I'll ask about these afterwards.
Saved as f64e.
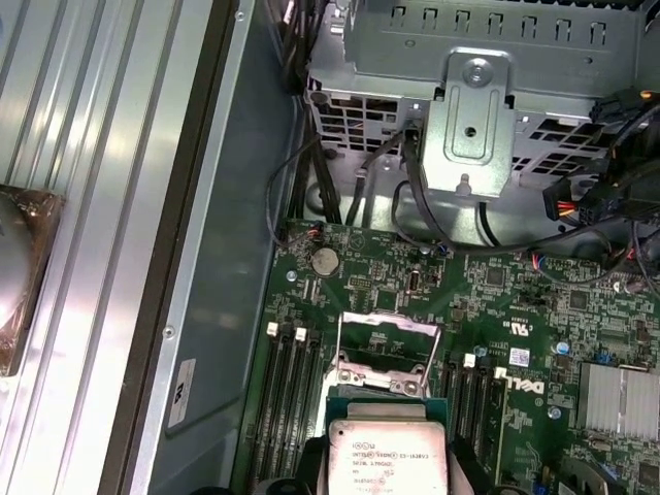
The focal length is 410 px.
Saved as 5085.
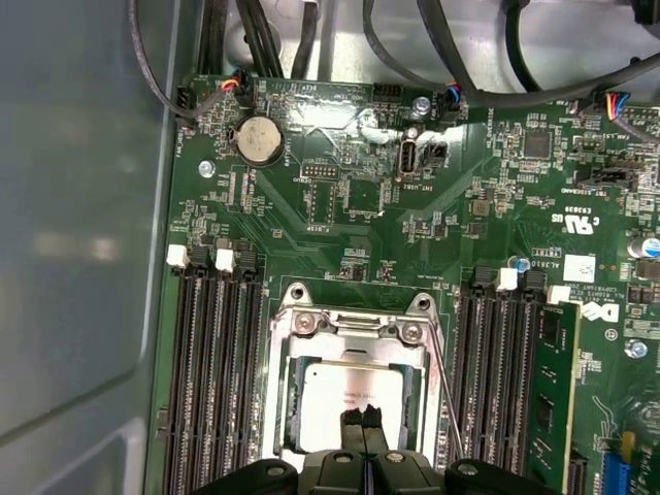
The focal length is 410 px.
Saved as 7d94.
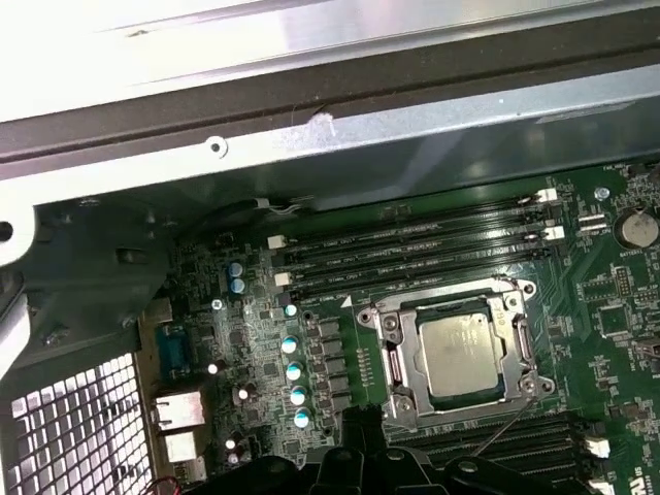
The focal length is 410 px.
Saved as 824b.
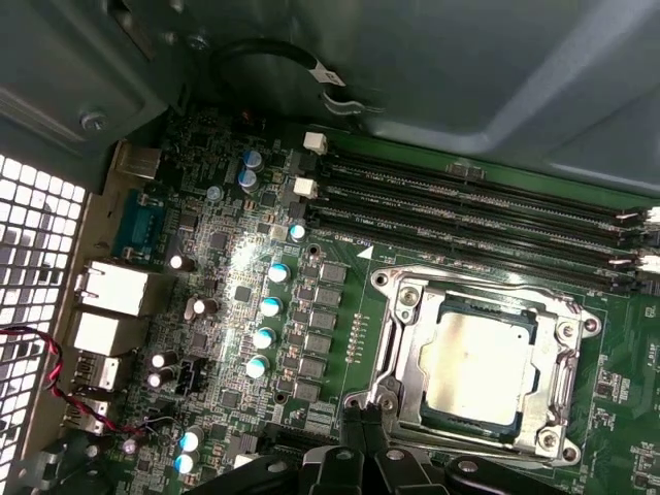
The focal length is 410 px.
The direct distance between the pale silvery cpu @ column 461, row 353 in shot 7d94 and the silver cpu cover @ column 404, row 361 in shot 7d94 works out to 3.1 cm.
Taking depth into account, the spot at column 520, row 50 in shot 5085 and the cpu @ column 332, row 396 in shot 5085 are 18.3 cm apart.
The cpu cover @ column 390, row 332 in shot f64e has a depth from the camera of 27.5 cm.
